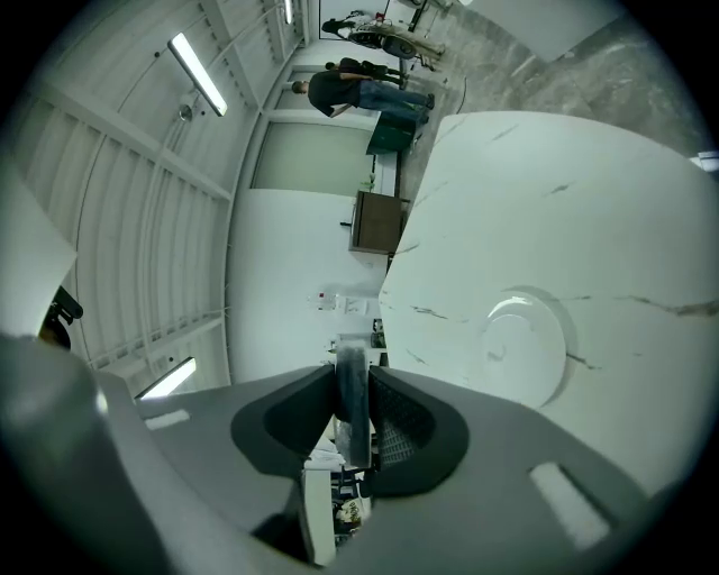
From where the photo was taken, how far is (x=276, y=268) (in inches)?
106.92

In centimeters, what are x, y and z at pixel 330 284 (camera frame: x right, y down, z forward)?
(-41.9, 0.2, 284.5)

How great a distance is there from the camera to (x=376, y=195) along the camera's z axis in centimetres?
229.6

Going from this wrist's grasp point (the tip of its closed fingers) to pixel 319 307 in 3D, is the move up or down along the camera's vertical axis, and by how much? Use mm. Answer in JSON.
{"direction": "down", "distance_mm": 302}

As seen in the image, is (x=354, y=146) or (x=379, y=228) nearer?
(x=379, y=228)

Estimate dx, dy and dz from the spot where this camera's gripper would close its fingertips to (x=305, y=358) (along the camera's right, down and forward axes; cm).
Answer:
(-92.4, 131.8, 280.5)

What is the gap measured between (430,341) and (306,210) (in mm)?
2878

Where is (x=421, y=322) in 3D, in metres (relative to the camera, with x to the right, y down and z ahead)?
(0.177, 0.103, 0.430)

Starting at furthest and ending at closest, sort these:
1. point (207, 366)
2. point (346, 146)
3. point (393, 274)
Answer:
1. point (346, 146)
2. point (207, 366)
3. point (393, 274)

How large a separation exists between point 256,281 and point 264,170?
2138 mm

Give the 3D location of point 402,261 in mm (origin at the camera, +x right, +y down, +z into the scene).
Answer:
(168, -84, 589)

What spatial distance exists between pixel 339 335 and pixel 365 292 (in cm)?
89.0

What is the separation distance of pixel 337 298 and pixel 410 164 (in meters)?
2.497

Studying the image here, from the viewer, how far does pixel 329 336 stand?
292.9 centimetres

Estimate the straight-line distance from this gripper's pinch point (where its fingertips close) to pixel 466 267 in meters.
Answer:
0.297

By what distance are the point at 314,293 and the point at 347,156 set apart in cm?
268.3

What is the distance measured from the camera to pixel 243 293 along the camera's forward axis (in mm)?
2681

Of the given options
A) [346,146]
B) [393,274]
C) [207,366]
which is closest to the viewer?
[393,274]

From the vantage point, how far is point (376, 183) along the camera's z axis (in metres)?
2.814

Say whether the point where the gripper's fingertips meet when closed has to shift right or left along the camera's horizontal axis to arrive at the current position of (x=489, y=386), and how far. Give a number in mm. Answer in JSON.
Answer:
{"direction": "right", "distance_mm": 212}

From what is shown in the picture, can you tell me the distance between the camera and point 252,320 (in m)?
2.739

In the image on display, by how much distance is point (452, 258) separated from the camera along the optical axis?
0.333 meters

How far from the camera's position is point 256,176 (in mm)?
2648

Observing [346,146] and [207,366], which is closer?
[207,366]

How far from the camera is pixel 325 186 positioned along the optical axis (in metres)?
2.818

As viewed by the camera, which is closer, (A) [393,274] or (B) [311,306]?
(A) [393,274]

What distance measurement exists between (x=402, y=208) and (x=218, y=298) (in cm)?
346.0
